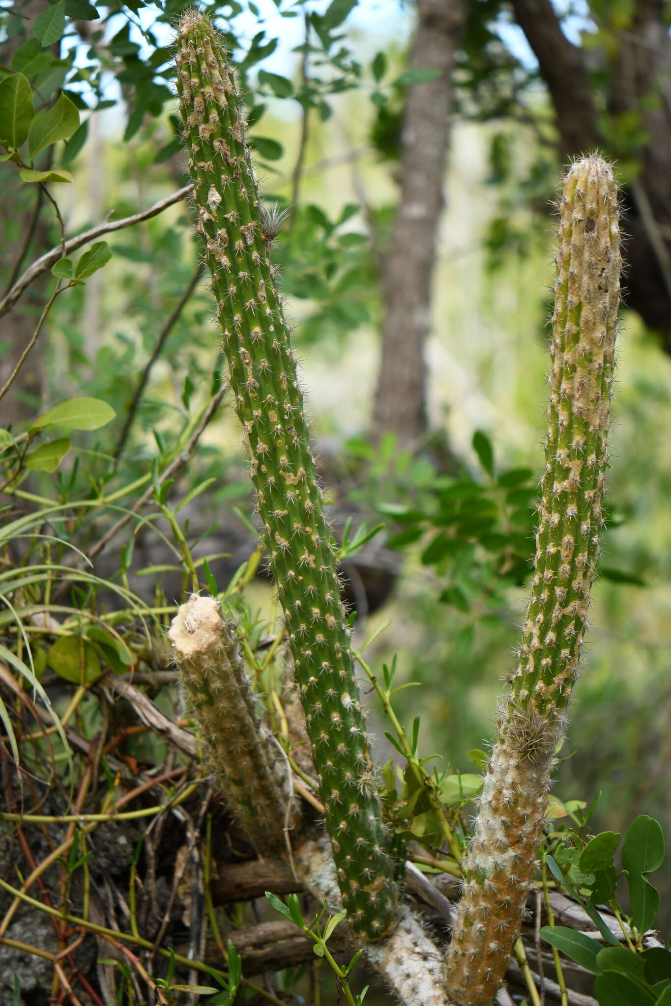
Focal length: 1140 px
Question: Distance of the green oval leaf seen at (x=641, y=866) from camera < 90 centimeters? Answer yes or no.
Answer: yes

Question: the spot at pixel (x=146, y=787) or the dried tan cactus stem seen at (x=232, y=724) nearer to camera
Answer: the dried tan cactus stem seen at (x=232, y=724)

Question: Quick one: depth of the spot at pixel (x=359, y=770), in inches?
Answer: 23.2 inches

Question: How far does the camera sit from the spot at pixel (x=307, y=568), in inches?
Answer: 22.6 inches

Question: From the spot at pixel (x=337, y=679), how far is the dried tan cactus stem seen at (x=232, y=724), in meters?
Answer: 0.061 meters

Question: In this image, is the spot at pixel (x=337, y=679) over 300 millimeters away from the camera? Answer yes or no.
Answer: yes

